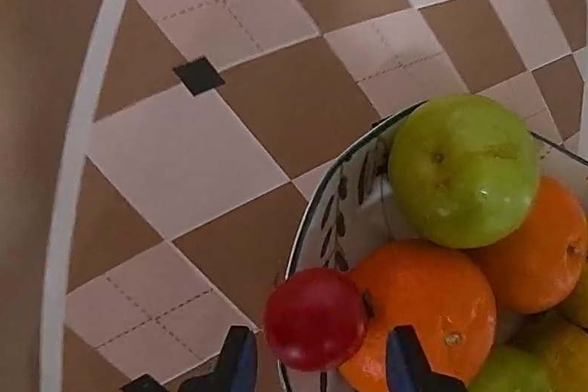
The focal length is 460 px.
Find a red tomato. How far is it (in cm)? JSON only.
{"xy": [316, 316], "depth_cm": 12.3}
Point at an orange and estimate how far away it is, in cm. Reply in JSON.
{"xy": [424, 285], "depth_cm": 14.2}
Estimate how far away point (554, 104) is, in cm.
23.8
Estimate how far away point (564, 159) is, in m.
0.206
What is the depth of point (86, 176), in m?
0.140
